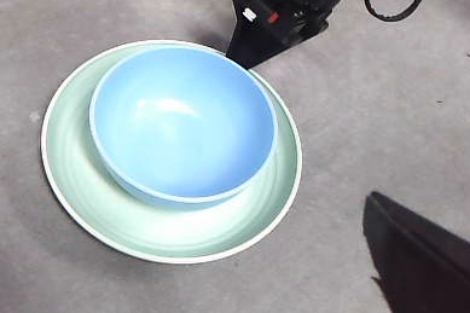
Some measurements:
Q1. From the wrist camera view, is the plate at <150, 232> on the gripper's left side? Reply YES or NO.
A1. YES

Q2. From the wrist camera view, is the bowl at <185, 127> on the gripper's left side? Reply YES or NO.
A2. NO

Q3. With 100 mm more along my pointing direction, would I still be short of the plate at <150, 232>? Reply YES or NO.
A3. YES

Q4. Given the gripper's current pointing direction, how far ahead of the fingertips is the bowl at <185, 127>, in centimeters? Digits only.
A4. 30.2

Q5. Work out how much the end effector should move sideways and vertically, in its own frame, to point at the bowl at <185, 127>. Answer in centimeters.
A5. 1.7 right, 12.3 down

